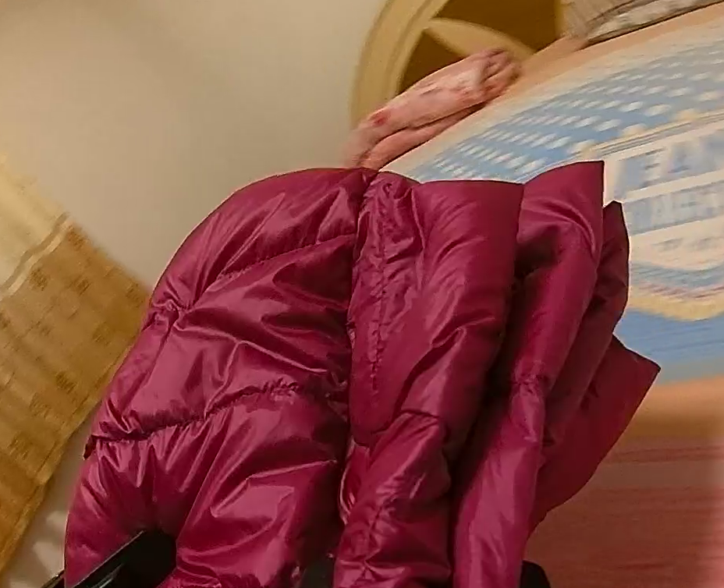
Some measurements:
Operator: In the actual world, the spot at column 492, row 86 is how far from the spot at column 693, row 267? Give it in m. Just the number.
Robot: 1.118
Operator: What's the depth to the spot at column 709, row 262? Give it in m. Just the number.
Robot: 0.259
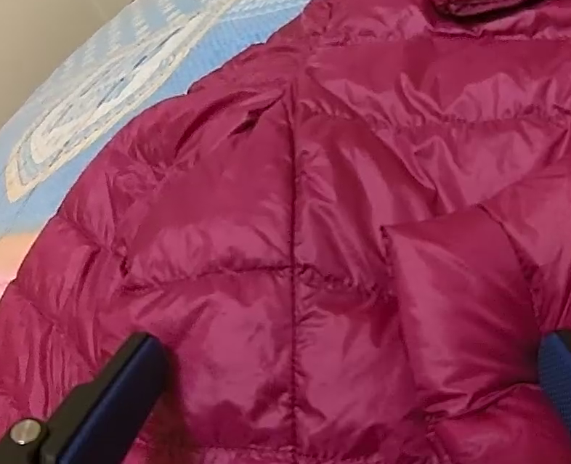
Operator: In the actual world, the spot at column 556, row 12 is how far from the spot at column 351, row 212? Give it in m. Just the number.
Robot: 0.150
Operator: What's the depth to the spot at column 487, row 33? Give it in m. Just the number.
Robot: 0.164
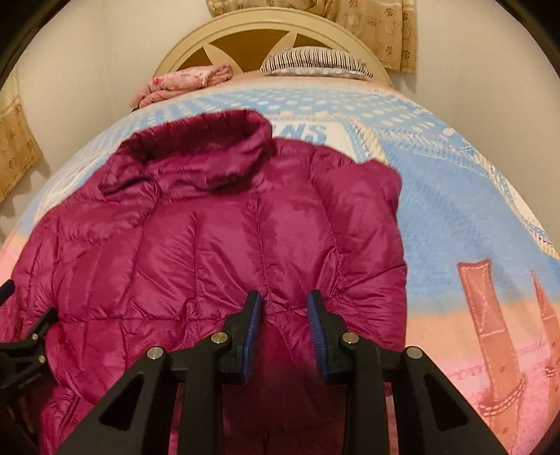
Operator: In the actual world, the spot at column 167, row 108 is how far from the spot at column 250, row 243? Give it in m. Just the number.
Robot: 0.830
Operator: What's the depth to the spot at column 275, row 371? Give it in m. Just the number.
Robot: 0.095
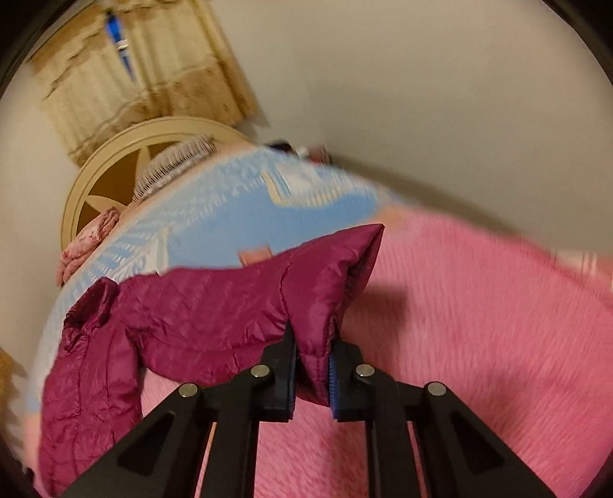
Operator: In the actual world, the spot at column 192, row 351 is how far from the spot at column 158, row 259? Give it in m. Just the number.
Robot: 0.340
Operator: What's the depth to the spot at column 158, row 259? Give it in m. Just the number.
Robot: 0.459
